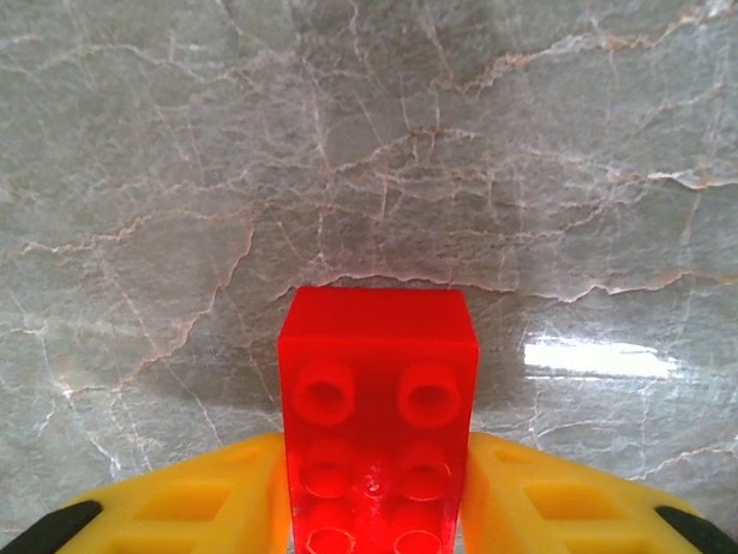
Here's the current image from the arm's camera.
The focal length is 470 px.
Is pixel (46, 49) nearer to the point the photo was taken from than pixel (31, 462)? Answer yes or no.
Answer:
Yes
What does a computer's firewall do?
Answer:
It filters network traffic to block unwanted connections.
In the actual world, pixel (46, 49) is how far from the red brick at (377, 387), in millimeters? Answer in a sentence.
Answer:
The segment joining pixel (46, 49) and the red brick at (377, 387) has a length of 76 millimetres.
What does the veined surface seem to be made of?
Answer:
Polished stone, perhaps marble
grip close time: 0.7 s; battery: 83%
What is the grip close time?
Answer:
0.7 s
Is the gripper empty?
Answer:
No, it's holding something.
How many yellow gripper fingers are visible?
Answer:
Two
